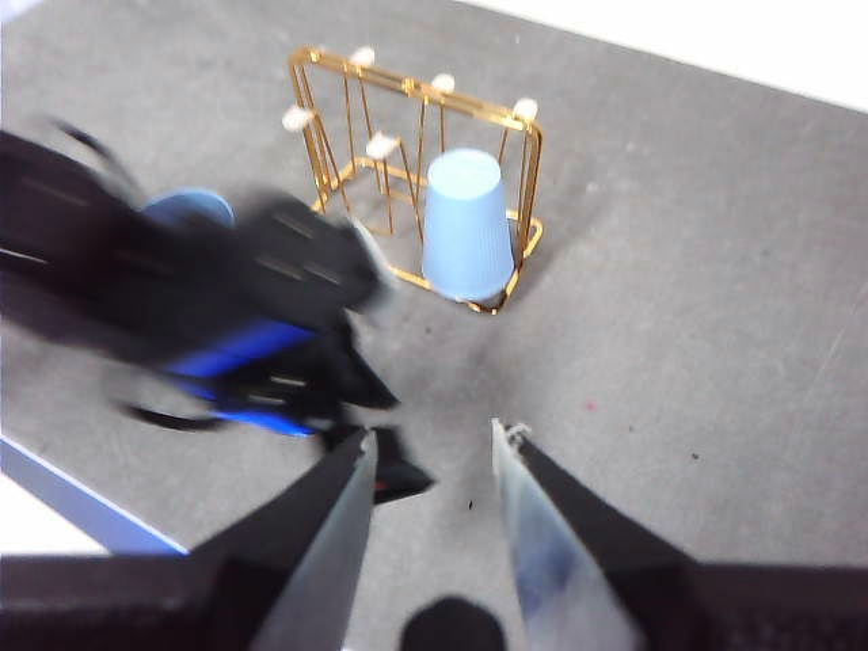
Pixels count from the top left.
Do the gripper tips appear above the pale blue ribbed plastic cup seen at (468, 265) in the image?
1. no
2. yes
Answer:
1.
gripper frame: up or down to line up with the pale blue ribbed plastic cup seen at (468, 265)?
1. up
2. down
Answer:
2.
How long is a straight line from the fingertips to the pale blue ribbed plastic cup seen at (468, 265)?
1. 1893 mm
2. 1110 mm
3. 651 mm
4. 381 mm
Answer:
4.
